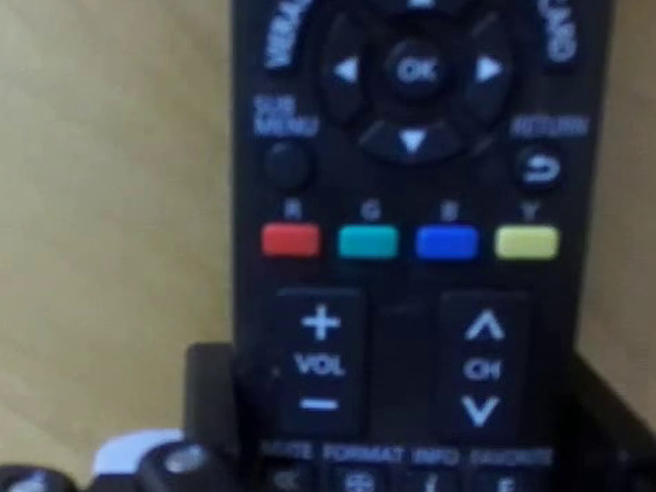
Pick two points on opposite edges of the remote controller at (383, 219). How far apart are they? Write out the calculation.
Physical size ≈ 4.7 cm
Edge pixels: (234, 219), (586, 219)
Size in pixels = 586 − 234 = 352 px
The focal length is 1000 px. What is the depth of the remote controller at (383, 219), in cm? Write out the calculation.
Distance = focal length × physical size / size in pixels = 1000 × 4.7 / 352 = 13.4 cm
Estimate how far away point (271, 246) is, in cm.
13.7
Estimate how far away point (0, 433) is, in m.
0.189
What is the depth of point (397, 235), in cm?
13.5
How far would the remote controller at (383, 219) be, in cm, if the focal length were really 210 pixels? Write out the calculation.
Distance = focal length × physical size / size in pixels = 210 × 4.7 / 352 = 2.8 cm
